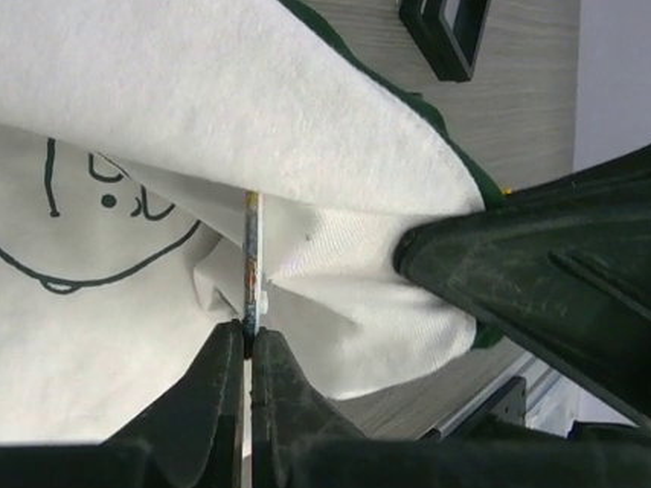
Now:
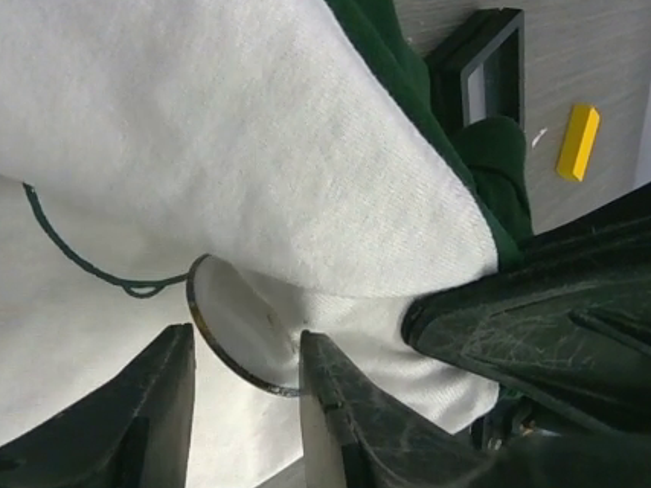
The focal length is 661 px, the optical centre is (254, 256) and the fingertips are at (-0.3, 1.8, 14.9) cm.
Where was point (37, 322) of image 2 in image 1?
out of view
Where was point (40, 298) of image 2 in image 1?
out of view
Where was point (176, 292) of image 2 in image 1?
[89, 292]
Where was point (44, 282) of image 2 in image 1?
out of view
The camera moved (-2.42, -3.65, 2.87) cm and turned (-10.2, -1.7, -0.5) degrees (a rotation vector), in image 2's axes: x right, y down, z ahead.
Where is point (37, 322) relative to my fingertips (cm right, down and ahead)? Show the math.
In image 1: out of view, so can't triangulate
Depth by eye ≈ 15.8 cm
Right of the camera = (x - centre x) * depth / focal length = (37 - 254) * 15.8 / 661 = -5.2 cm
Down from the camera = (y - centre y) * depth / focal length = (322 - 256) * 15.8 / 661 = 1.6 cm
From the fingertips = (right, down, depth) - fingertips = (-5.2, 1.6, 15.8) - (-0.3, 1.8, 14.9) = (-4.9, -0.2, 0.9) cm
If I closed now, would that point be between the fingertips? maybe
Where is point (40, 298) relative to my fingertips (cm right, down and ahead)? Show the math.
In image 1: out of view, so can't triangulate
Depth by eye ≈ 15.7 cm
Right of the camera = (x - centre x) * depth / focal length = (40 - 254) * 15.7 / 661 = -5.1 cm
Down from the camera = (y - centre y) * depth / focal length = (298 - 256) * 15.7 / 661 = 1.0 cm
From the fingertips = (right, down, depth) - fingertips = (-5.1, 1.0, 15.7) - (-0.3, 1.8, 14.9) = (-4.8, -0.8, 0.8) cm
If I closed now, would that point be between the fingertips? maybe
